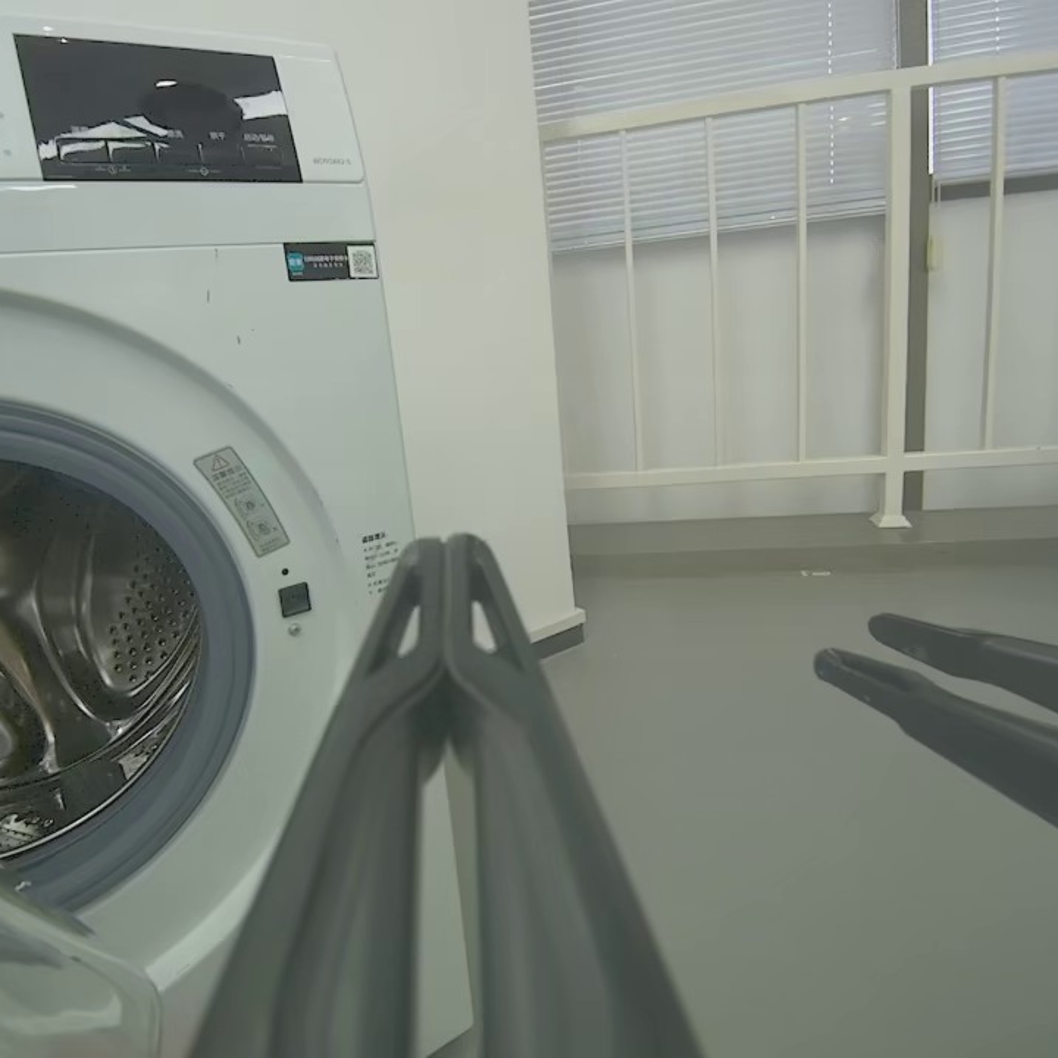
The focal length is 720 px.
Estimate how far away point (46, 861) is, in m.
0.469
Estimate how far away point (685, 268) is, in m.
1.895
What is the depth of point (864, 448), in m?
1.937
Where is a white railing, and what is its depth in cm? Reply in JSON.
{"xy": [714, 475], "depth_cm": 204.3}
